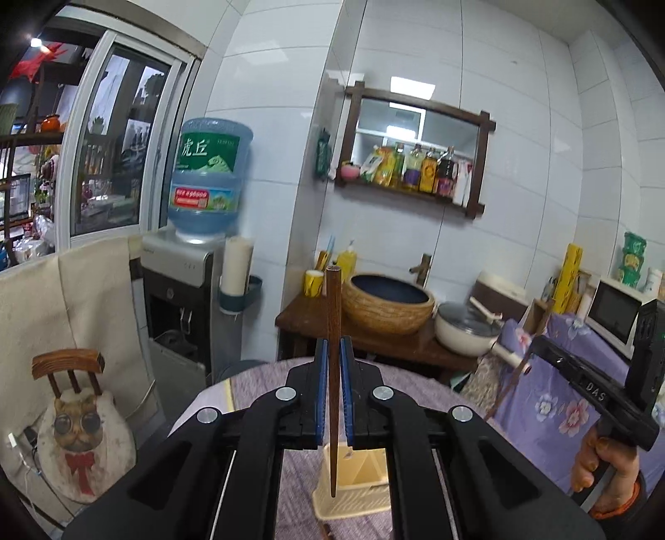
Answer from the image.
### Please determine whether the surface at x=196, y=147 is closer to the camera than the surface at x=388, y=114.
Yes

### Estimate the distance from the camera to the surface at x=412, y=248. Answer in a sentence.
The image puts the surface at x=412, y=248 at a depth of 1207 mm.

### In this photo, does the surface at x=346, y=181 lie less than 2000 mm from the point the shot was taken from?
Yes

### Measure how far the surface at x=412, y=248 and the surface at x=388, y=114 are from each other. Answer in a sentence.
The vector from the surface at x=412, y=248 to the surface at x=388, y=114 has a length of 693 mm.

